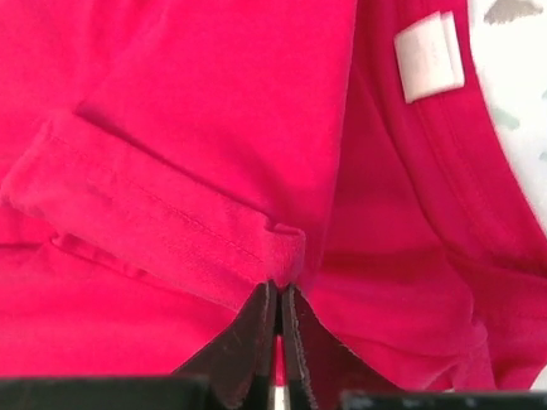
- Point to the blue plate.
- I don't see a blue plate.
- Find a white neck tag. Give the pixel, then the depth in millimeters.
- (429, 56), 187mm
